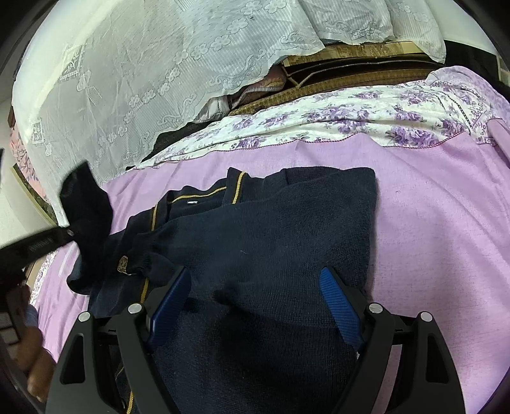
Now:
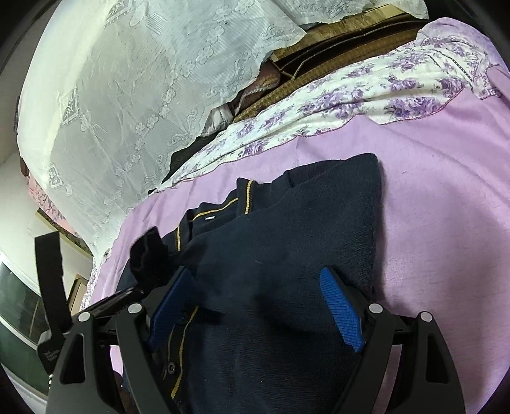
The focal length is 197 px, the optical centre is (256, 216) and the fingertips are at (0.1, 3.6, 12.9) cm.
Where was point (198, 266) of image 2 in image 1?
[175, 249]
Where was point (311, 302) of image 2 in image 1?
[303, 297]
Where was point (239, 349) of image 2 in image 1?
[220, 341]
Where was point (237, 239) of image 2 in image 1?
[222, 227]
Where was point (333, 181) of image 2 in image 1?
[333, 186]
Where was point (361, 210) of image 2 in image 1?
[360, 215]
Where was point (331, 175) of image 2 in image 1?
[330, 180]
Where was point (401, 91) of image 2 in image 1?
[405, 121]
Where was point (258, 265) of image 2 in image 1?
[245, 255]
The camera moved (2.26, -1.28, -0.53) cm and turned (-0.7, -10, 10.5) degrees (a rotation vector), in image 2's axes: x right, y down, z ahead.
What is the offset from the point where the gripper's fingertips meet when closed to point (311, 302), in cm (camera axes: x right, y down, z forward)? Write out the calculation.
Same point in image 1: (303, 297)
Lens distortion: large, but it has little effect on this depth
With the camera's turn undone = (303, 297) rotated by (0.7, 10, -10.5) degrees = (356, 286)
Parallax in x = 356 - 311 = 45 px
Pixels from centre = 356 - 256 = 100 px
Depth = (focal length · move right - pixels from centre · move ahead) / parallax = (197 · 2.26 - 100 · (-0.53)) / 45 = (445.22 - (-53)) / 45 = 498.22 / 45 = 11.1 cm
Right of the camera ≈ 3.4 cm
Down from the camera ≈ 5.3 cm
From the fingertips = (right, down, depth) - fingertips = (3.4, 5.3, 11.1) - (0.1, 3.6, 12.9) = (3.3, 1.7, -1.8) cm
Between the fingers? maybe
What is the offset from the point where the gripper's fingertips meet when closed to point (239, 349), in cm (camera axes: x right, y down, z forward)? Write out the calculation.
Same point in image 1: (220, 341)
Lens distortion: large, but it has little effect on this depth
With the camera's turn undone = (220, 341) rotated by (0.7, 10, -10.5) degrees = (277, 338)
Parallax in x = 277 - 239 = 38 px
Pixels from centre = 277 - 256 = 21 px
Depth = (focal length · move right - pixels from centre · move ahead) / parallax = (197 · 2.26 - 21 · (-0.53)) / 38 = (445.22 - (-11.13)) / 38 = 456.35 / 38 = 12.0 cm
Right of the camera ≈ -1.2 cm
Down from the camera ≈ 9.7 cm
From the fingertips = (right, down, depth) - fingertips = (-1.2, 9.7, 12.0) - (0.1, 3.6, 12.9) = (-1.3, 6.1, -0.9) cm
Between the fingers? no
